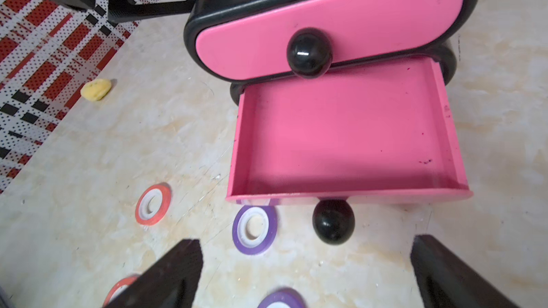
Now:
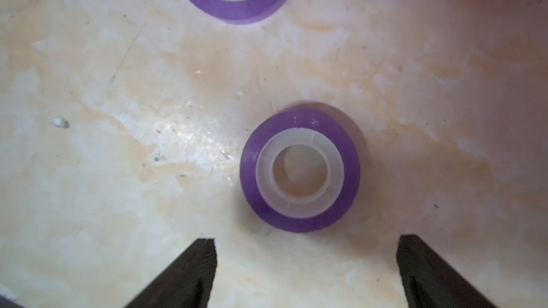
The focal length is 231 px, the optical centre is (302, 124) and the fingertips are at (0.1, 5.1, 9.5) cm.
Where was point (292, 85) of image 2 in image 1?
[275, 280]
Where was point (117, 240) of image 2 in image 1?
out of view
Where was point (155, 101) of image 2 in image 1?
[220, 297]
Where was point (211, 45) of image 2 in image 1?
[245, 266]
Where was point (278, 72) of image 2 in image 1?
[269, 275]
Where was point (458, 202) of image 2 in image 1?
out of view
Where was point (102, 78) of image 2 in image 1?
[202, 287]
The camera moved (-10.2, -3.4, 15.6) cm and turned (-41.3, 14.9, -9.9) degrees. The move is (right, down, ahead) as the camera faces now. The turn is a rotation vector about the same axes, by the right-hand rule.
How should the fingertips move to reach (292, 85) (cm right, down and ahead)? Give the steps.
In image 1: (275, 280)
Lens distortion: small
Without the rotation = (275, 280) rotated by (41.3, -14.9, 9.9) degrees = (208, 87)
Disparity in x = 208 − 292 = -84 px
Pixels from centre = 208 − 302 = -94 px
Depth = (focal length × move right − pixels from centre × move ahead) ÷ disparity = (231 × (-10.2) − (-94) × 15.6) ÷ (-84) = (-2356.2 − (-1466.4)) ÷ (-84) = -889.8 ÷ (-84) = 10.6 cm
Right of the camera = (x − centre x) × depth ÷ focal length = (292 − 302) × 10.6 ÷ 231 = -0.5 cm
Down from the camera = (y − centre y) × depth ÷ focal length = (85 − 124) × 10.6 ÷ 231 = -1.8 cm
Offset = (right, down, depth) − fingertips = (-0.5, -1.8, 10.6) − (0.1, 5.1, 9.5) = (-0.6, -6.9, 1.1) cm
Between the fingers? no
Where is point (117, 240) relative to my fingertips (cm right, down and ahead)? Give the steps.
In image 1: out of view, so can't triangulate
Estimated depth ≈ 12.3 cm
Right of the camera ≈ -9.9 cm
Down from the camera ≈ 5.8 cm
Offset = (right, down, depth) − fingertips = (-9.9, 5.8, 12.3) − (0.1, 5.1, 9.5) = (-10.0, 0.7, 2.8) cm
Between the fingers? no
